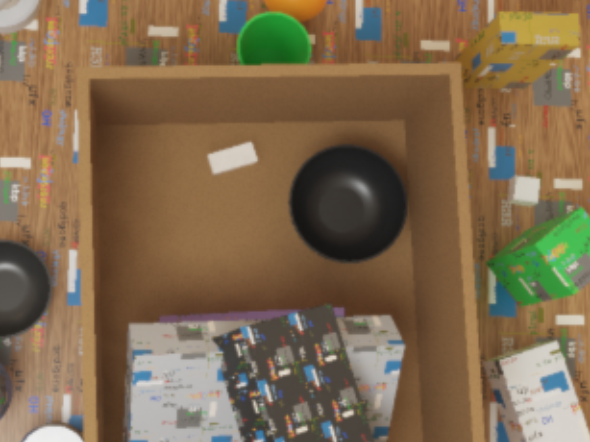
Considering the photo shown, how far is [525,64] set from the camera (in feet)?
4.53

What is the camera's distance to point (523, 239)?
139.6 cm

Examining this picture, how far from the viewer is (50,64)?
1422 mm

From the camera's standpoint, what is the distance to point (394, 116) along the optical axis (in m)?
1.44

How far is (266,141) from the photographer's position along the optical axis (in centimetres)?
143.9

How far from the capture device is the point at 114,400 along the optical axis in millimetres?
1373
